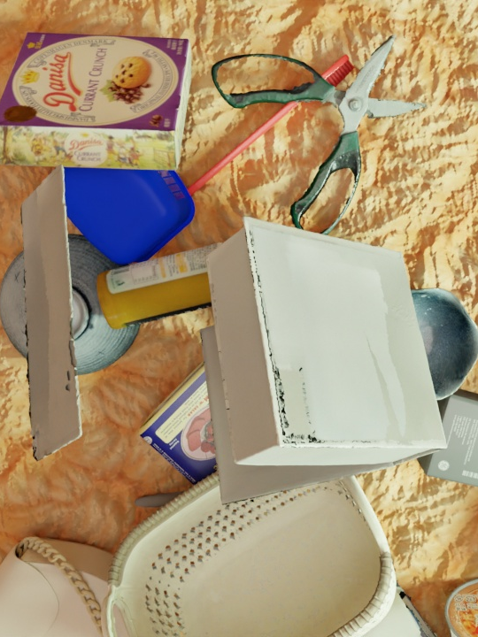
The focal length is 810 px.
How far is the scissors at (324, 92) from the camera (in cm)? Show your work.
Edge pixels: (229, 57), (328, 233)
Actual size parallel to the image plane ≈ 18.5 cm
Apparent size = √((328 − 229)² + (233 − 57)²) = 202 px
Depth = focal length × actual size / apparent size = 810 × 18.5 / 202 = 74.2 cm
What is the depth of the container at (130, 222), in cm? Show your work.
Edge pixels: (66, 214), (194, 214)
Actual size parallel to the image plane ≈ 11.5 cm
Apparent size = 194 − 66 = 128 px
Depth = focal length × actual size / apparent size = 810 × 11.5 / 128 = 72.8 cm
